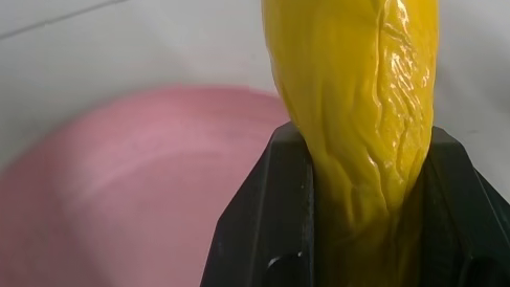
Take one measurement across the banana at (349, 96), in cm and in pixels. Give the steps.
Actual span ~ 2.6 cm
Opposite edges: (282, 96), (433, 96)
Span in the image = 433 - 282 = 151 px
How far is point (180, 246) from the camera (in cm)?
17.3
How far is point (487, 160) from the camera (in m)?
0.275
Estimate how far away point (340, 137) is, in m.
0.065
